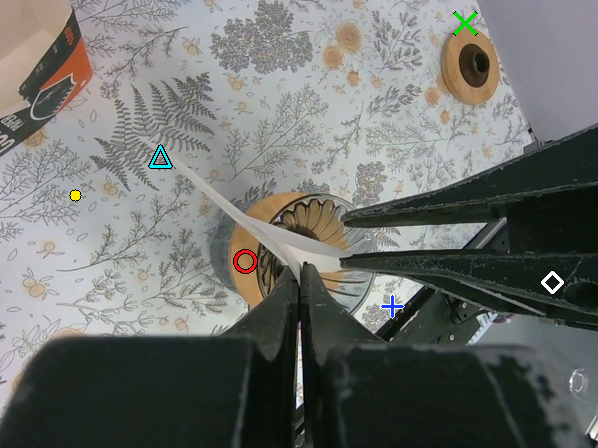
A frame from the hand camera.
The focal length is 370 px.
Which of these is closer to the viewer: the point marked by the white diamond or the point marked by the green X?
point marked by the white diamond

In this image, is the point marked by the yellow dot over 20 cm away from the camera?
Yes.

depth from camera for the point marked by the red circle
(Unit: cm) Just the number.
32.3

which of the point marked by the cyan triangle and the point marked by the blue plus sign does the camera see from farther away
point marked by the blue plus sign

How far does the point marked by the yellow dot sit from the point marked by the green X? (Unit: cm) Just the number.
61.8

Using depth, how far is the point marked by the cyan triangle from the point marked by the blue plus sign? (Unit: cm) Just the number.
36.9

